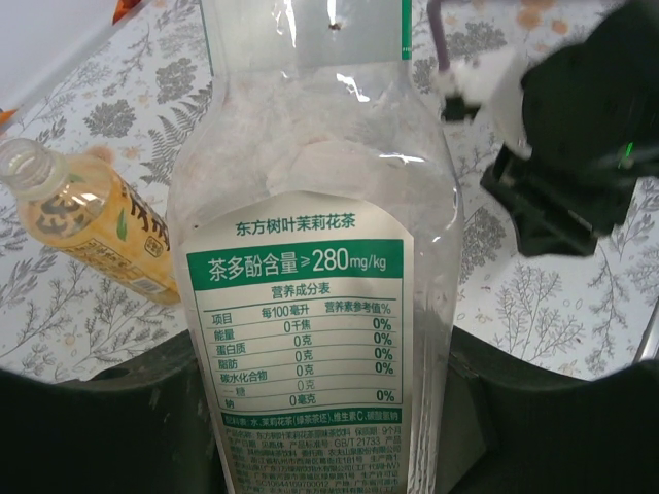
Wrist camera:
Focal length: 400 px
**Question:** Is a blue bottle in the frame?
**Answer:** no

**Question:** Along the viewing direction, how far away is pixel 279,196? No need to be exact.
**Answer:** approximately 7 cm

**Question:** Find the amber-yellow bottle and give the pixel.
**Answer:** 88,221

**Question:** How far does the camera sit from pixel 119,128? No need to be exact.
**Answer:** approximately 48 cm

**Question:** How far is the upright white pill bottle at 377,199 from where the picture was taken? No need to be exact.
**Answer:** not in the image

